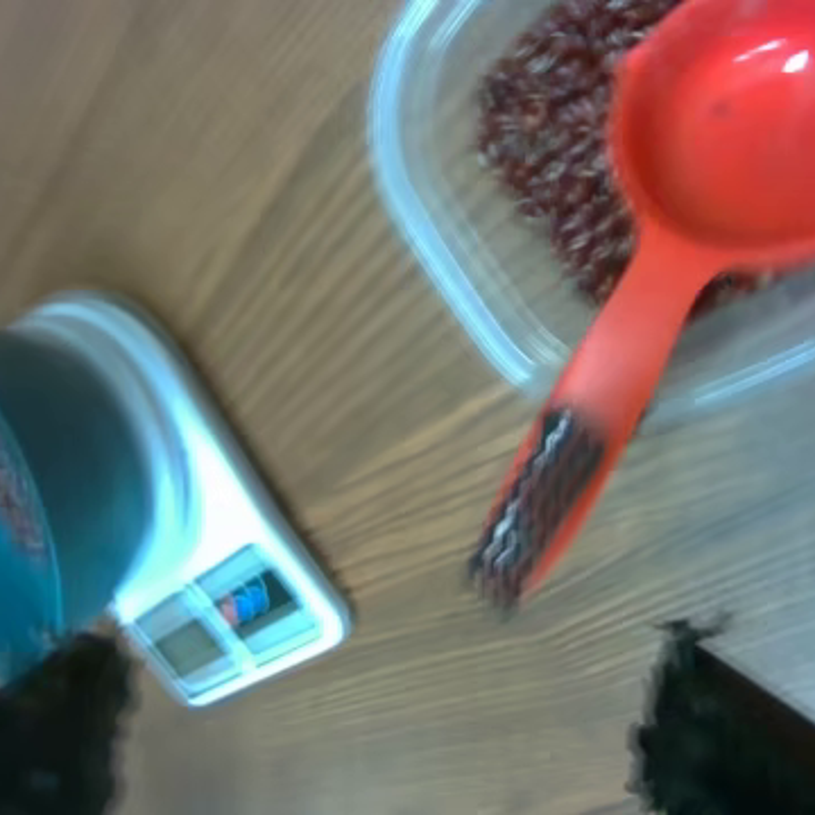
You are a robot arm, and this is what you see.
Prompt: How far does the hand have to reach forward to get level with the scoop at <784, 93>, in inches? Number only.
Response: 4.3

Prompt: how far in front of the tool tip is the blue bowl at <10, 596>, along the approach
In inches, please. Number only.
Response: 9.0

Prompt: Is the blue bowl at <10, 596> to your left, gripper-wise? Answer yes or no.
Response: yes

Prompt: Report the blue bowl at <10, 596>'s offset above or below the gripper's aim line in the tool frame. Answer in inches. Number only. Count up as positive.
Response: -6.9

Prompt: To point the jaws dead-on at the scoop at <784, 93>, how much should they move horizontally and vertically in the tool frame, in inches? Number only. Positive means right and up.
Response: [+3.4, +2.6]

